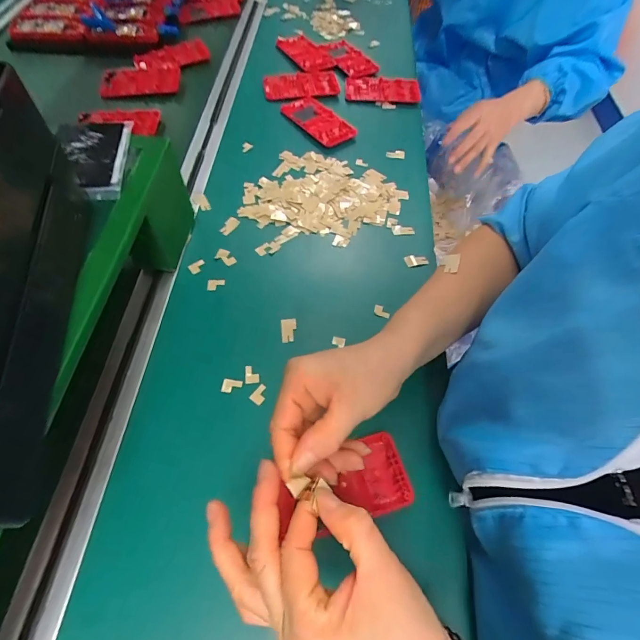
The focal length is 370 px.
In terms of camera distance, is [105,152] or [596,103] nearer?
[105,152]

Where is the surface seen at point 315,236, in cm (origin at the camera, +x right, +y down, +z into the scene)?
(-0.6, -10.4, 46.1)

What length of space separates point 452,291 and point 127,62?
0.695 meters

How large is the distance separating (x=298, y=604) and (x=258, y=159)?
0.519 meters

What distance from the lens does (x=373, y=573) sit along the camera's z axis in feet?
0.593

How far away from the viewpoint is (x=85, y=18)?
673 mm

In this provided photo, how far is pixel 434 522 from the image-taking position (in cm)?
33.3

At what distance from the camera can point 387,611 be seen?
17.6 cm

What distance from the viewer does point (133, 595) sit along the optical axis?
293 mm

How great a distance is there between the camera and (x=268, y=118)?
1.881 feet

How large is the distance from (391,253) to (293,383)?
0.281 metres

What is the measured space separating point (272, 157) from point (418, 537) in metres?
0.498

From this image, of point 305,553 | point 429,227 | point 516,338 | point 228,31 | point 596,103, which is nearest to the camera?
point 305,553

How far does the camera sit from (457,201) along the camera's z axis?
2.560 ft

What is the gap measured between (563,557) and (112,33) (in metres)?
0.943

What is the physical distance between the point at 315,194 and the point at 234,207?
0.108 meters

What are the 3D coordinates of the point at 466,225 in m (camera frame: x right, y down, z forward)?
(0.299, -0.193, 0.755)

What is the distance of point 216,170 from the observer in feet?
1.681

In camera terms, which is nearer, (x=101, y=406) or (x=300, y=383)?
(x=300, y=383)

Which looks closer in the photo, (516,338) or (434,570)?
(516,338)

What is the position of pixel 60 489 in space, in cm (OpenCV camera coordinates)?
(-23.7, 15.5, 33.7)

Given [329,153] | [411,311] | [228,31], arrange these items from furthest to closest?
[228,31] → [329,153] → [411,311]

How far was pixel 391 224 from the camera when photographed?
475mm
